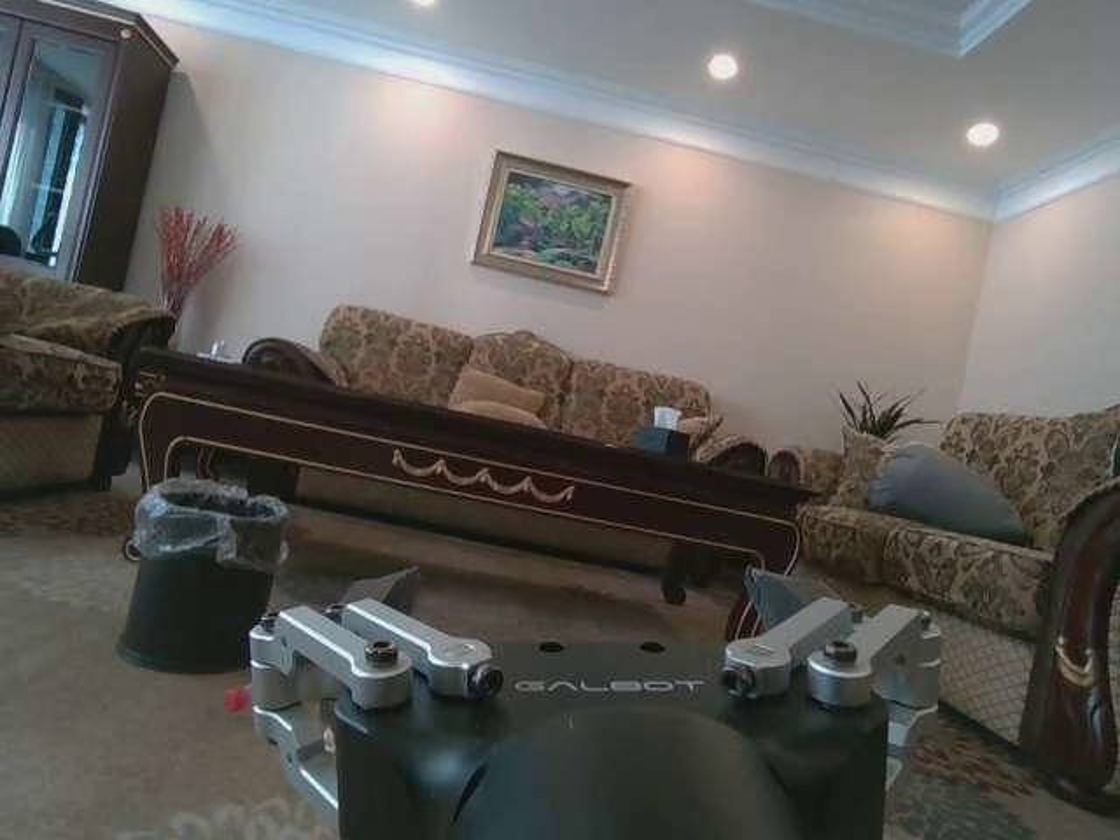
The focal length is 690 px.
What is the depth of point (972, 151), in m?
3.80
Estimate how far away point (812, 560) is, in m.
2.39
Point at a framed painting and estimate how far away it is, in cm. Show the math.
Pixel: (553, 219)
Edge pixels: (484, 207), (619, 237)
Apparent span = √((619 - 484)² + (237 - 207)²) = 138 px
Physical span ≈ 78.9 cm
Distance from the camera = focal length × physical span / apparent span = 690 × 78.9 / 138 = 394.5 cm
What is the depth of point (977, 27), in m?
2.94
